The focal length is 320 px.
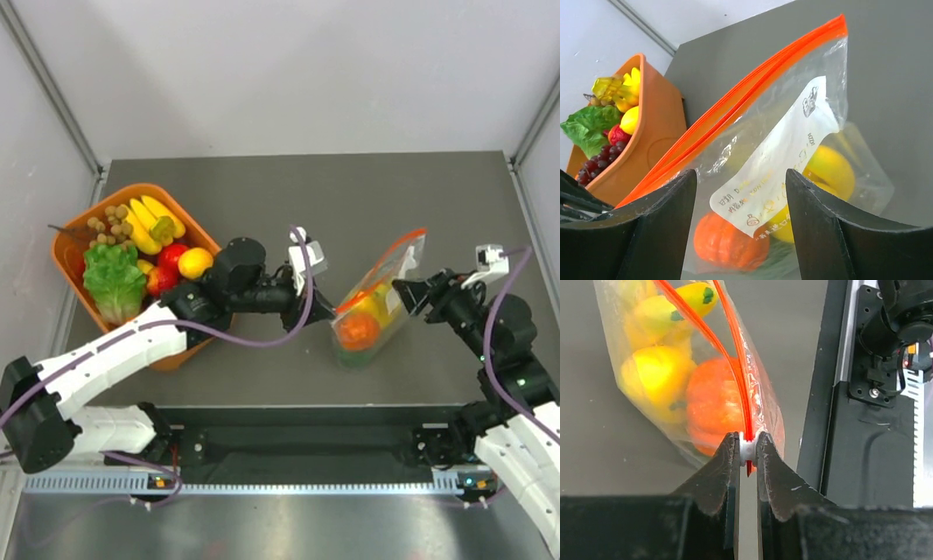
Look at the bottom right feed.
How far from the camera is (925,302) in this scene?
32.7 cm

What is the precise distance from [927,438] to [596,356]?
0.448 meters

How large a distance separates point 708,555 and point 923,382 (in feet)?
1.639

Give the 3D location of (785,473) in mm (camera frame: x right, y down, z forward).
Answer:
(12, 16, 97)

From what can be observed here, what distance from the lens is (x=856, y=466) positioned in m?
0.406

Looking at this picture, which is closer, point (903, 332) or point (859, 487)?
point (903, 332)

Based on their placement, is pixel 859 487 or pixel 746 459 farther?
pixel 859 487

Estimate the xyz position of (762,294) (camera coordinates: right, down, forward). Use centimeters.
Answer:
(2.3, -18.3, 45.7)

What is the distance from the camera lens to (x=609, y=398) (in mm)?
369

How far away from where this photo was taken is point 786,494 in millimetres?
82

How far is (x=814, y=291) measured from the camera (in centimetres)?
47.8

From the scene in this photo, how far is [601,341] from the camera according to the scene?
0.386 m

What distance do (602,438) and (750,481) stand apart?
0.175 metres

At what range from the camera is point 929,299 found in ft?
1.065

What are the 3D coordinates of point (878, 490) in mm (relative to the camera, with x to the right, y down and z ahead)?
(164, 88, 401)

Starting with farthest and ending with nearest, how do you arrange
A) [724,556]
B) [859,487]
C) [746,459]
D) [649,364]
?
[859,487], [649,364], [746,459], [724,556]

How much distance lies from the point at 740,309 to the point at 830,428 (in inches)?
8.08

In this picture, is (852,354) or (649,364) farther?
(852,354)

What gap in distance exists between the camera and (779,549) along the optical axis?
0.169 feet

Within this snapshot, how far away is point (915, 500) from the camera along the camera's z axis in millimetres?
408

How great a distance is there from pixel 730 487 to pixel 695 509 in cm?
4.6

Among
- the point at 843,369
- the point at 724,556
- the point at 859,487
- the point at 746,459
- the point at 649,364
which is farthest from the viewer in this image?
the point at 843,369

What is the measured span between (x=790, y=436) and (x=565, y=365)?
28.1cm
